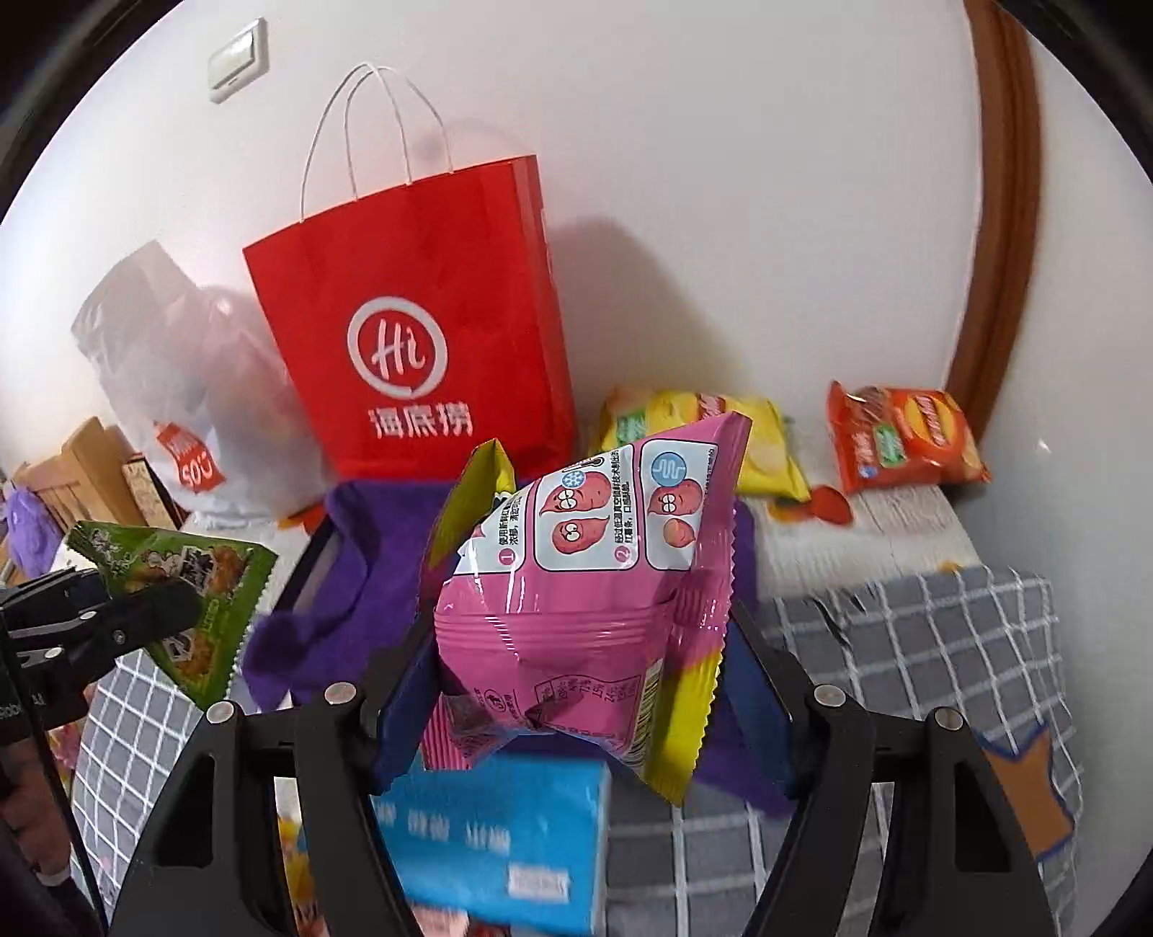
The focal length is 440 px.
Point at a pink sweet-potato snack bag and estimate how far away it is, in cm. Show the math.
Pixel: (584, 577)
Edges: (454, 570), (729, 600)
Size in the image = sqrt((729 - 454)^2 + (600 - 570)^2) = 277 px
Physical size: about 5.9 cm
Depth = focal length * physical size / size in the image = 440 * 5.9 / 277 = 9.4 cm
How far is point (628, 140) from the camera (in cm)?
29.1
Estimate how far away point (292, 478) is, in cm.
37.4
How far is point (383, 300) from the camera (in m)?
0.265
